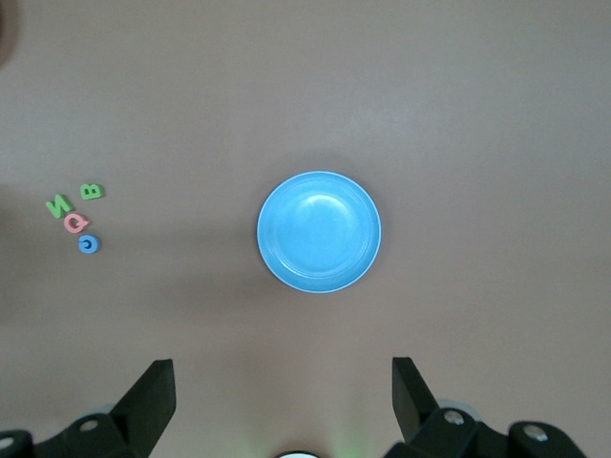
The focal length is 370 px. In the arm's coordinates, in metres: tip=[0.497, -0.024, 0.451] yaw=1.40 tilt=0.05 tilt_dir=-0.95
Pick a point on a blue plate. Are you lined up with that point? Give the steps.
Blue plate: at (319, 228)
Going straight down, the gripper lands at: (308, 225)
Gap right in the picture ~ 0.017 m
Gap up in the picture ~ -0.006 m
Picture right, in the arm's axes = (cos(yaw), sin(yaw)) = (cos(1.40), sin(1.40)) = (0.170, 0.985)
Picture up, in the arm's axes = (-sin(yaw), cos(yaw)) = (-0.985, 0.170)
Move = gap right * picture right + gap up * picture up = 0.017 * (0.170, 0.985) + (-0.006) * (-0.985, 0.170) = (0.009, 0.016) m
Goal = tip + move = (0.497, -0.024) + (0.009, 0.016) = (0.506, -0.008) m
Distance to move = sqrt(0.009**2 + 0.016**2) = 0.018 m
Lined up (within 0.02 m)? 0.018 < 0.02, so yes
